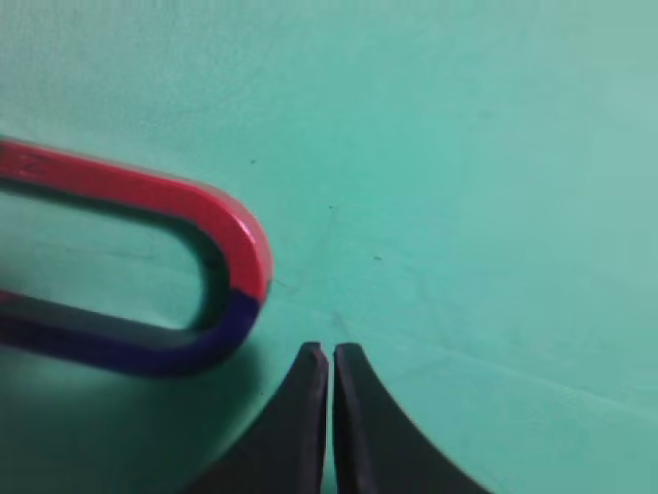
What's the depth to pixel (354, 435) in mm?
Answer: 77
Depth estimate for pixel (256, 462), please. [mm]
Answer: 69
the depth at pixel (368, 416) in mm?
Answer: 82
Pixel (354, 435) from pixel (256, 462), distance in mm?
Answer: 16
